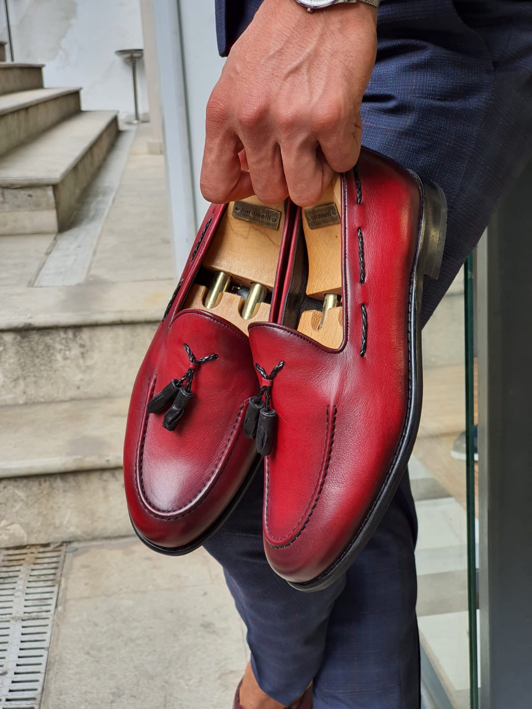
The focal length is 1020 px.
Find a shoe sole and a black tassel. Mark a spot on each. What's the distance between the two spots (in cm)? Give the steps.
Shoe sole: at (416, 366), depth ≈ 62.9 cm
Black tassel: at (266, 431), depth ≈ 65.1 cm
Difference across the image ≈ 10.2 cm
Depth difference = 65.1 - 62.9 = 2.2 cm
Total distance = sqrt(difference across the image^2 + depth difference^2) = sqrt(10.2^2 + 2.2^2) = 10.4 cm
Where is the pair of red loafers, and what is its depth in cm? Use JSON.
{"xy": [291, 372], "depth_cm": 64.7}
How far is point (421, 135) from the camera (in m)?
0.684
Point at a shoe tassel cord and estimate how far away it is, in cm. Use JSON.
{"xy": [262, 413], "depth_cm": 65.6}
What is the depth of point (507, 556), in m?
0.820
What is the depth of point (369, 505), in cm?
61.9
